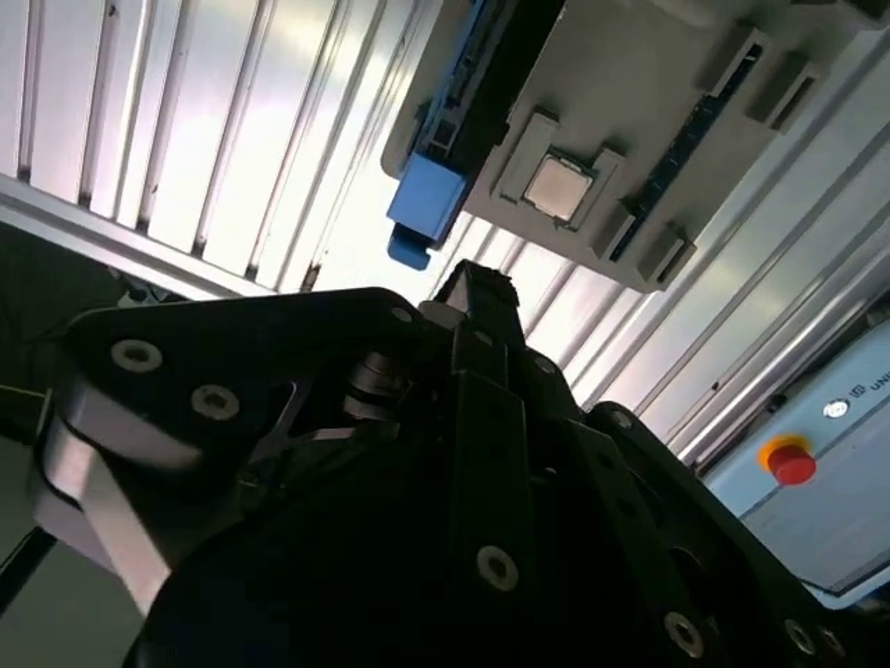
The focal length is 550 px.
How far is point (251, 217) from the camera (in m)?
0.379
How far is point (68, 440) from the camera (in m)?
0.071
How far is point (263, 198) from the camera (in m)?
0.372
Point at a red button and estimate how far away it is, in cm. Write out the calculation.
Position in the image: (789, 462)
Endpoints: (775, 449), (807, 481)
Apparent size = √((807 - 775)² + (481 - 449)²) = 45 px
Physical size ≈ 3.1 cm
Distance from the camera = focal length × physical size / apparent size = 550 × 3.1 / 45 = 37.9 cm
